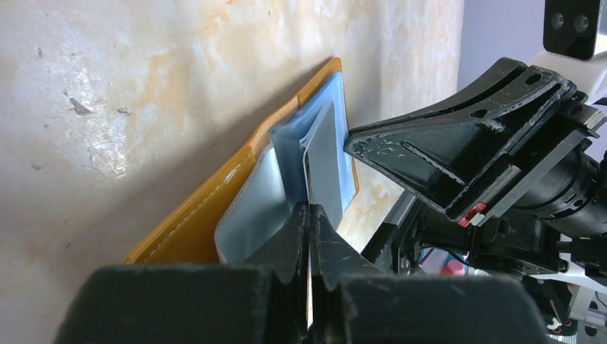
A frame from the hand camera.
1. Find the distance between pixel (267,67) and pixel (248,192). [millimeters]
Straight line: 60mm.
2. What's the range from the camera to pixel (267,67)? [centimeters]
Approximately 14.0cm.
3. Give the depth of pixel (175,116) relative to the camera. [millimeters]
About 106mm.
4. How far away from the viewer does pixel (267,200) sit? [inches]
Roughly 5.0in.
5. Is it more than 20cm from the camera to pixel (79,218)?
No.
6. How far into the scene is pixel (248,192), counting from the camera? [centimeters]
11.6cm, roughly.
